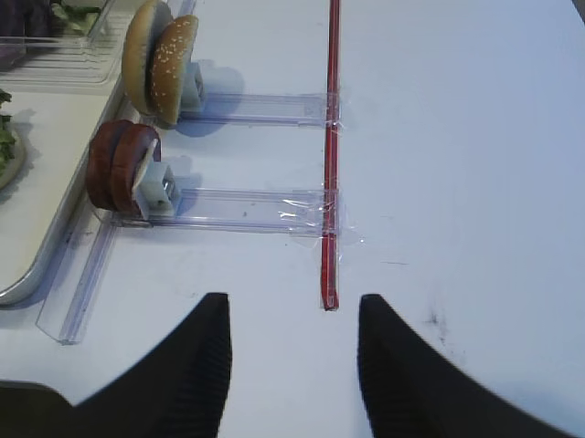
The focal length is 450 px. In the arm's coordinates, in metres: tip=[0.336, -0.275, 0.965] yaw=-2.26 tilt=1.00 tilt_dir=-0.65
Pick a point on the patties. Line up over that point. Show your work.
Patties: at (123, 168)
Going straight down, the gripper lands at: (308, 434)
Gap right in the image ≈ -0.117 m
Gap up in the image ≈ 0.148 m
Image right, in the arm's axes = (cos(yaw), sin(yaw)) = (cos(-2.26), sin(-2.26)) = (-0.636, -0.772)
Image up, in the arm's axes = (-sin(yaw), cos(yaw)) = (0.772, -0.636)
Move = gap right * image right + gap up * image up = -0.117 * (-0.636, -0.772) + 0.148 * (0.772, -0.636) = (0.189, -0.004) m
Target = tip + move = (0.336, -0.275) + (0.189, -0.004) = (0.525, -0.279) m
Distance to move = sqrt(0.189^2 + (-0.004)^2) = 0.189 m
Lined up before moving (within 0.02 m)? 0.189 >= 0.02, so no
